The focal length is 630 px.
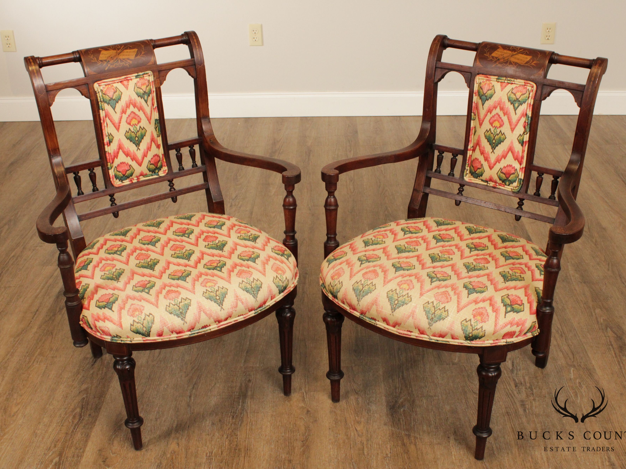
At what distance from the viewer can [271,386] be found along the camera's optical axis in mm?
1735

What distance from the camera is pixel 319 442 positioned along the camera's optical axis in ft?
5.09

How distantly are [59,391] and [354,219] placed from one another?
133 centimetres

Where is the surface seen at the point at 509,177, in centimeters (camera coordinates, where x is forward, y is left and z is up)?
(166, -52, 15)

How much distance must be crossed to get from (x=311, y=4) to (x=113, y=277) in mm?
2582

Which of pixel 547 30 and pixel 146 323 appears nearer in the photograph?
pixel 146 323

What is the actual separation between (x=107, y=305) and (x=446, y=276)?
29.6 inches

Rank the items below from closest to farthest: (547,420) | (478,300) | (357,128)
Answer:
(478,300), (547,420), (357,128)

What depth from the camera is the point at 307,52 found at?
12.1ft

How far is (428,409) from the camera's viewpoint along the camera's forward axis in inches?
64.7

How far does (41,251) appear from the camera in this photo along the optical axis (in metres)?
2.40

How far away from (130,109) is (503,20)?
2.58 meters

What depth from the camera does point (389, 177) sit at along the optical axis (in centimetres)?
300

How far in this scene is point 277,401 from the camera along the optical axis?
5.52 feet

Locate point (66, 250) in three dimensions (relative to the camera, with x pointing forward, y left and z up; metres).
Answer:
(1.34, 0.52, -0.03)

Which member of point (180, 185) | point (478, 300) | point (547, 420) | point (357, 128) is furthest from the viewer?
point (357, 128)

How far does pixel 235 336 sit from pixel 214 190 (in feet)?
1.49

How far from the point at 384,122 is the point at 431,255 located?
2313mm

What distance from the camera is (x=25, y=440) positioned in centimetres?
156

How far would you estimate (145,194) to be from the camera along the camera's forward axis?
2.94m

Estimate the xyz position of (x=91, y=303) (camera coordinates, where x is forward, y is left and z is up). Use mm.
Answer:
(1394, 488, -153)

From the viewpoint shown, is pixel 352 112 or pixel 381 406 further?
pixel 352 112

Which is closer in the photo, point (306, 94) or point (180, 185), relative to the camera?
point (180, 185)
